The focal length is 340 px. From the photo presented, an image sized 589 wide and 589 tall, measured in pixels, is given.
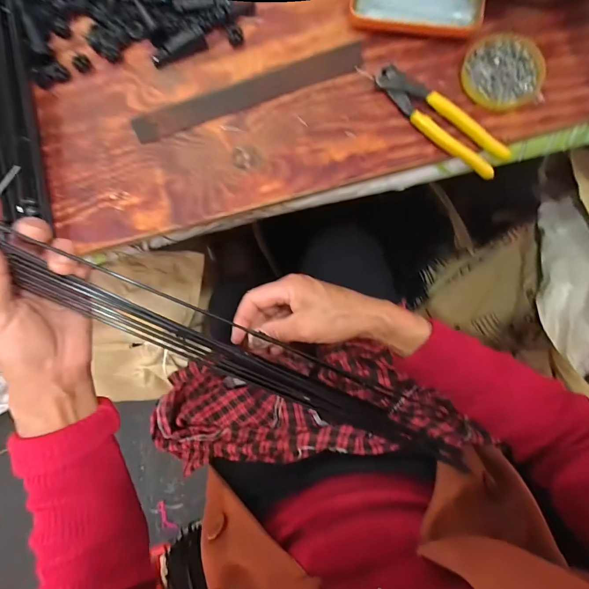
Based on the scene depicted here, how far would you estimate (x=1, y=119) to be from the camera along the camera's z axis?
355 millimetres

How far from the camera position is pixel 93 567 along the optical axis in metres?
0.275

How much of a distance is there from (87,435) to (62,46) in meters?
0.443

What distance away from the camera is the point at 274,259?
1.068 meters

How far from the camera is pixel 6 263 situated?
0.241m

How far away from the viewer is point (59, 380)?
27.2 centimetres

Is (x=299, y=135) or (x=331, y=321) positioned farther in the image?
(x=299, y=135)

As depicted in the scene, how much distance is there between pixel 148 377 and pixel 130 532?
54.6 cm

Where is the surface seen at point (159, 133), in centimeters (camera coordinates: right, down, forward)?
(-15.2, -18.1, 38.2)

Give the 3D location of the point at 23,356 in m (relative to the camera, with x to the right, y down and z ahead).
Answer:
(-0.198, 0.046, 0.249)

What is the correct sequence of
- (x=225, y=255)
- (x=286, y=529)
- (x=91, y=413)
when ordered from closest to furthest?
(x=91, y=413) → (x=286, y=529) → (x=225, y=255)

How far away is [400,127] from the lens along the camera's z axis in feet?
1.226

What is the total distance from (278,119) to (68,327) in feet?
0.982

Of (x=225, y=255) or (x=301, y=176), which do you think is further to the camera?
(x=225, y=255)

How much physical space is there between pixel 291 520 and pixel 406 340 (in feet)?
0.794

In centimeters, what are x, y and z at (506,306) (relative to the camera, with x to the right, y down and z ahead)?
(52.0, 2.9, 83.5)

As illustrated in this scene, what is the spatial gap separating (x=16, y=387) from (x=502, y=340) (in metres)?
0.962

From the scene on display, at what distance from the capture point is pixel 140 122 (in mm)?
376

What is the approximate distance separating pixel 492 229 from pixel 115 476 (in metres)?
0.946

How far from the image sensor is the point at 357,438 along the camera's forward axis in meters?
0.415

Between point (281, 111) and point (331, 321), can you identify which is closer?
point (331, 321)

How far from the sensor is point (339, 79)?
0.388m

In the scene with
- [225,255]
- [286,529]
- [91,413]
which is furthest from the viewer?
[225,255]
